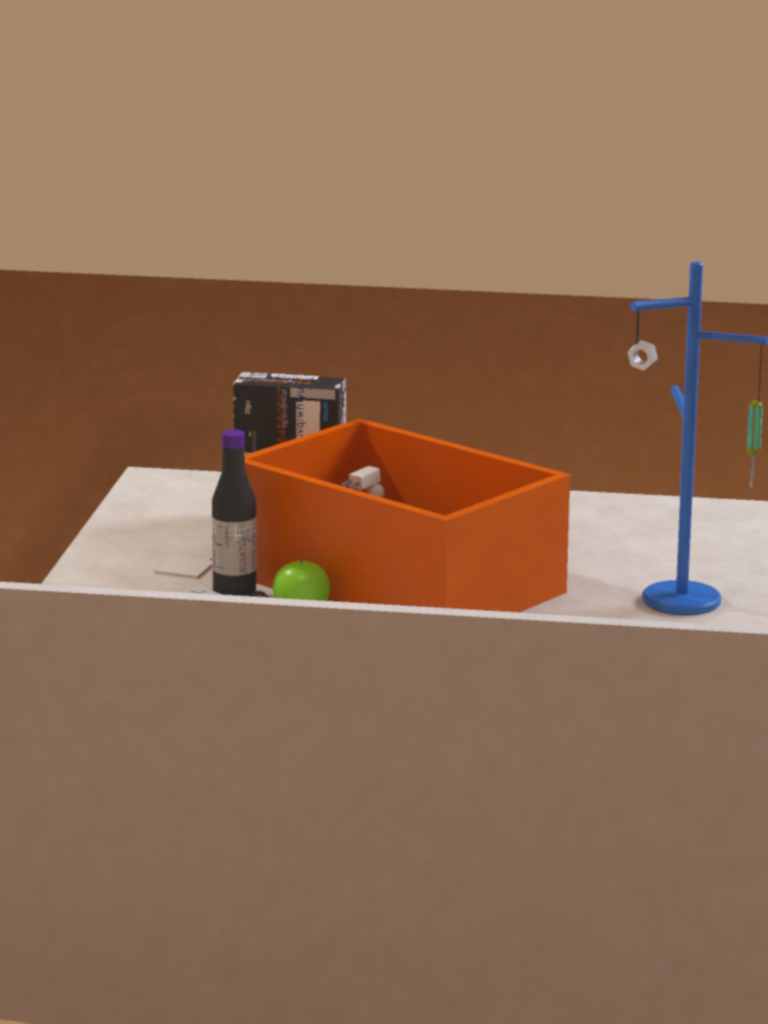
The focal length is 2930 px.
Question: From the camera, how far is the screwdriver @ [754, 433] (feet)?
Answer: 12.6 ft

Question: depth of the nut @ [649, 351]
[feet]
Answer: 12.4 ft

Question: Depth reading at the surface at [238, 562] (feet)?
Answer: 12.9 ft

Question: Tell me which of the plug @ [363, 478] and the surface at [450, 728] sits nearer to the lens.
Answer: the surface at [450, 728]

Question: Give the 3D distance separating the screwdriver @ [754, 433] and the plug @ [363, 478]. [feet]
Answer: 1.8 ft

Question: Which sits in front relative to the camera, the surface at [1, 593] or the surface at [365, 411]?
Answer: the surface at [1, 593]

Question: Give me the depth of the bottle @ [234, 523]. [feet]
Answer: 12.8 ft

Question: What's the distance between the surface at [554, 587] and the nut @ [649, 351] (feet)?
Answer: 1.2 ft

